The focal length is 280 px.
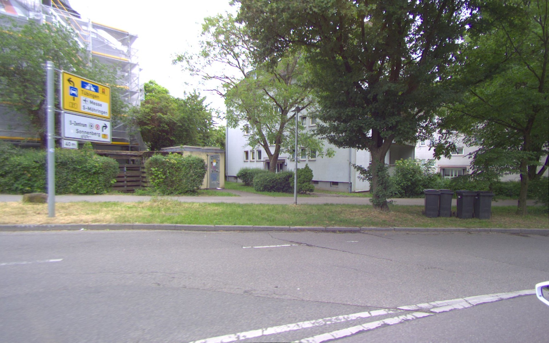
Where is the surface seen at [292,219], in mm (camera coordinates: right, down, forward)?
(462, 1292, 8176)

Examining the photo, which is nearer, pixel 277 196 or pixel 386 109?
pixel 386 109

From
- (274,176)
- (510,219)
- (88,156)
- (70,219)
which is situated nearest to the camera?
(70,219)

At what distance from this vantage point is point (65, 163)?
1307 centimetres

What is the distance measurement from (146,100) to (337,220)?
17552 mm

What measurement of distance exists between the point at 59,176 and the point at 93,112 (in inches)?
261

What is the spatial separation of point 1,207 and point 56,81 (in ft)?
12.1

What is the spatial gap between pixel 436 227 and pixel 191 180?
1129 centimetres

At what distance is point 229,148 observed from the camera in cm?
3296

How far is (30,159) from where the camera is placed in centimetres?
1270

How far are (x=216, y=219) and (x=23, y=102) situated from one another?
14157 mm

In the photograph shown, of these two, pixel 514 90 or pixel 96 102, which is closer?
pixel 96 102

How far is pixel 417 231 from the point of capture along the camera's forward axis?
7621mm

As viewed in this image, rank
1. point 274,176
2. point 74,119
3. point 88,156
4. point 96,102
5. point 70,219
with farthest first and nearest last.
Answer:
point 274,176 → point 88,156 → point 96,102 → point 74,119 → point 70,219

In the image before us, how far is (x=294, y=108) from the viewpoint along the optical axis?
38.5 feet

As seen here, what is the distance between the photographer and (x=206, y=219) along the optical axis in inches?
301

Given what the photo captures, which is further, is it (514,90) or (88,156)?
(88,156)

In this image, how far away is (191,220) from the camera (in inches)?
301

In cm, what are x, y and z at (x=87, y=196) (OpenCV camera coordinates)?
(-794, 93, 1178)

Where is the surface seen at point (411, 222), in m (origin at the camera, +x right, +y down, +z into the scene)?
(4.09, 1.44, 8.54)

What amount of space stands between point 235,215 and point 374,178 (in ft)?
15.3

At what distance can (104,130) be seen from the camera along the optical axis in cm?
879

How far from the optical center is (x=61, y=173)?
42.8 feet
